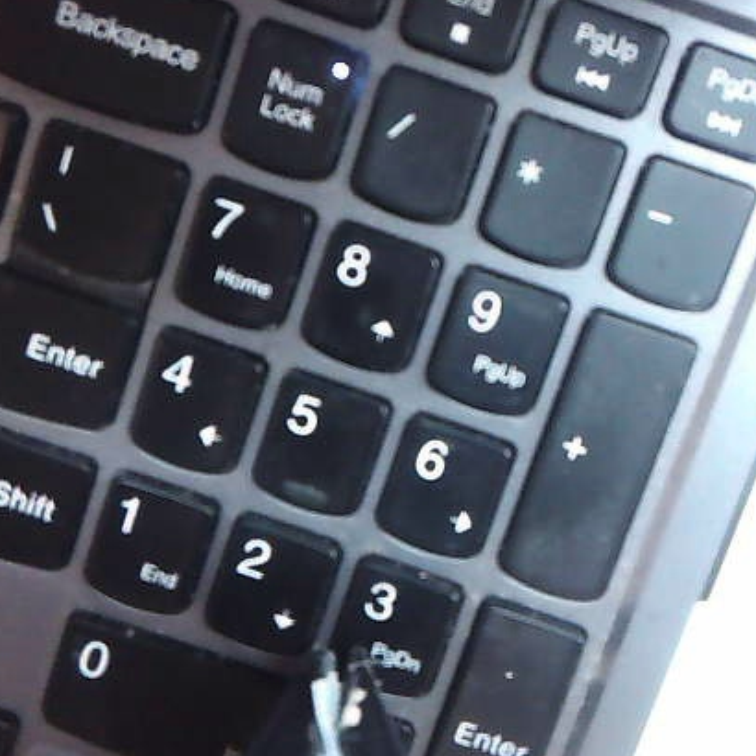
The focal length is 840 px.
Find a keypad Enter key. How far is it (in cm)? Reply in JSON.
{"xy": [502, 705], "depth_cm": 10.4}
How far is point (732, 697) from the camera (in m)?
0.124
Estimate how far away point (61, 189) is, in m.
0.098
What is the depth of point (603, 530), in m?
0.101
